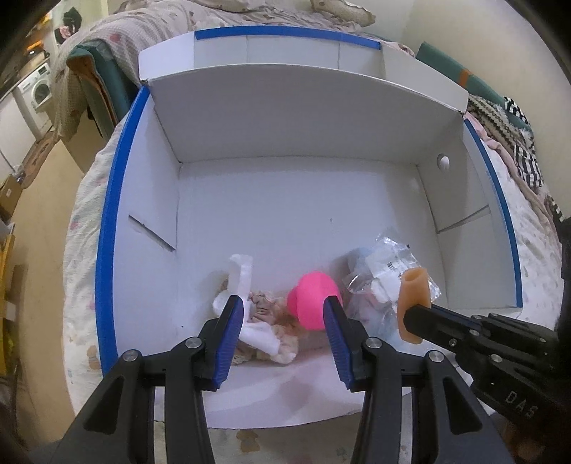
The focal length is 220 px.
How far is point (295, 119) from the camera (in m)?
0.19
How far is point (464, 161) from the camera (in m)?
0.18
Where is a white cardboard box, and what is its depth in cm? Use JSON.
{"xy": [285, 199], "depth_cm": 23.2}
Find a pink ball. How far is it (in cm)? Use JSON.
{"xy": [314, 299], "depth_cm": 15.7}
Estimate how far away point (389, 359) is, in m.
0.07
